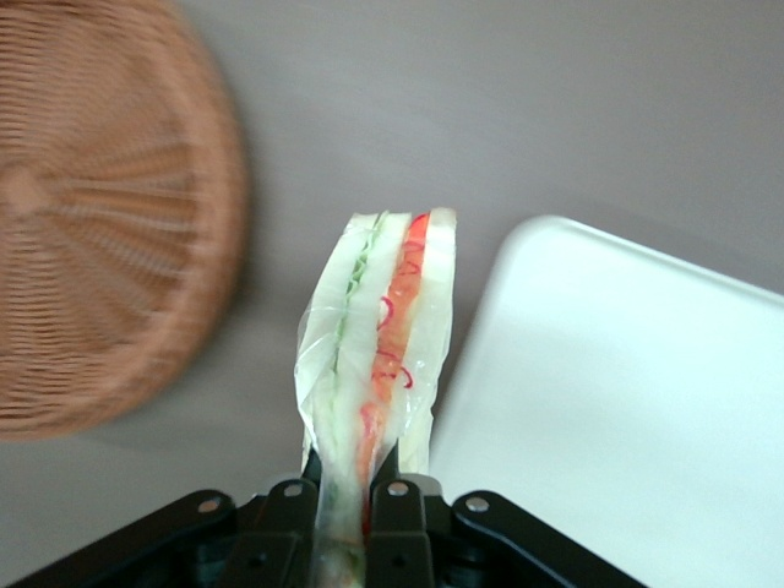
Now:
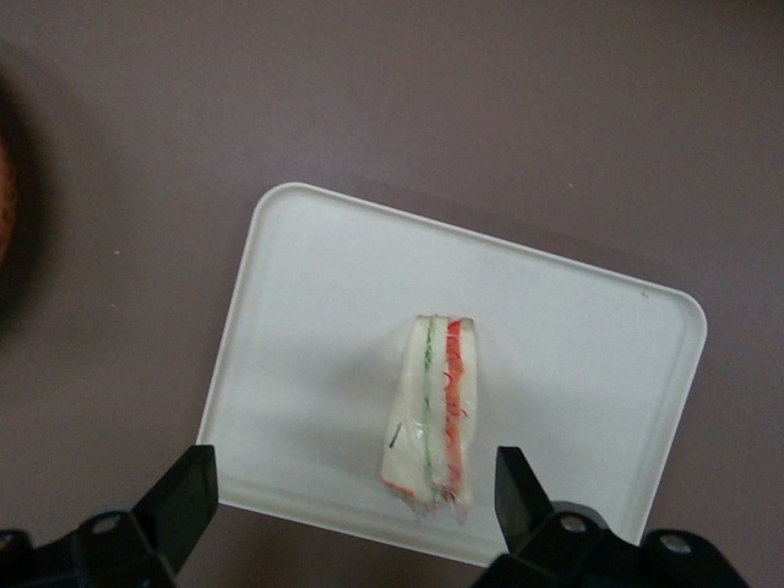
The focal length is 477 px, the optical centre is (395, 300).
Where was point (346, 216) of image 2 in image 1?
[605, 258]
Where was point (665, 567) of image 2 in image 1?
on the gripper
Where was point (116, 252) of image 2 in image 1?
hidden
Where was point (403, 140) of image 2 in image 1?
[685, 169]
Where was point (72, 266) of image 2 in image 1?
[276, 296]
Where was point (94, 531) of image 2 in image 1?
on the gripper
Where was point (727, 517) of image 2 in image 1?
out of view
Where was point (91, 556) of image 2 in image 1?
on the gripper
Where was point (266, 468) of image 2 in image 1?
hidden
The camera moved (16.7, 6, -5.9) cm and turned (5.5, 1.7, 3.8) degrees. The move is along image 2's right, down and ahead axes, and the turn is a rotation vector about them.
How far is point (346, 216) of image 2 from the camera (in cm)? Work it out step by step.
Match in image 1: (605, 258)
Lens distortion: small
Corrected for the turn = (605, 258) rotated by (-5.5, -1.7, -3.8) degrees = (586, 291)
Parallax in x = 586 - 346 = 240 px
Pixels from centre = 586 - 395 = 191 px
Depth = (focal length · move right - pixels from centre · move ahead) / parallax = (477 · 16.7 - 191 · (-5.9)) / 240 = (7965.9 - (-1126.9)) / 240 = 9092.8 / 240 = 37.9 cm
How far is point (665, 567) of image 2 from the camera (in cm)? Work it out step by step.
Match in image 1: it moves with the camera, so can't triangulate
Estimated depth ≈ 8.9 cm
